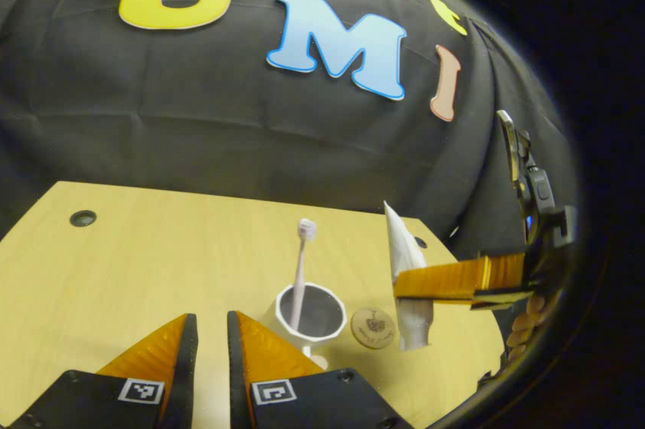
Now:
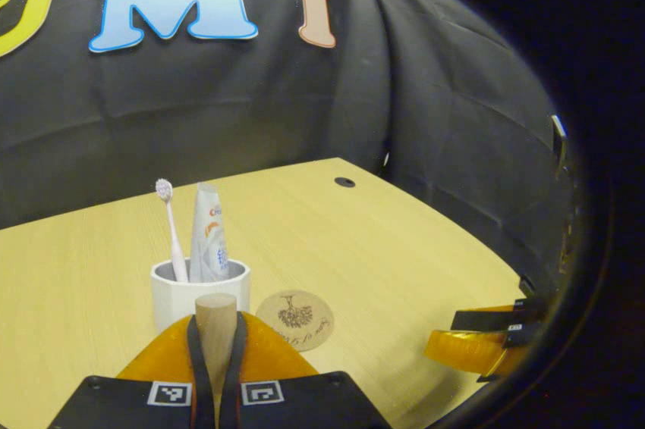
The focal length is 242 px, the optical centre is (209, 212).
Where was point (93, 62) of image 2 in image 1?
[266, 73]
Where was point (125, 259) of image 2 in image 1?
[258, 254]
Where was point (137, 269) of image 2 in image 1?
[268, 265]
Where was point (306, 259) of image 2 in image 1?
[385, 292]
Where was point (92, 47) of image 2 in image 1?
[270, 59]
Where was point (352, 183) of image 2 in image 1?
[425, 245]
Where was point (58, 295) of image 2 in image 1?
[194, 269]
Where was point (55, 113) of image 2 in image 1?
[219, 106]
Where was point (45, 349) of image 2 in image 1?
[175, 314]
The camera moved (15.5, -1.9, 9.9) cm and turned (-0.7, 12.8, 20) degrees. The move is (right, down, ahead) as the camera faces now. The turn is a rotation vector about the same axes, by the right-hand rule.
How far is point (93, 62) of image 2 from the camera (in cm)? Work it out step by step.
In image 1: (266, 73)
Lens distortion: too large to triangulate
Depth by eye ≈ 39.9 cm
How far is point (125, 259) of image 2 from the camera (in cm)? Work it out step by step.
In image 1: (258, 254)
Lens distortion: too large to triangulate
Depth by eye ≈ 37.3 cm
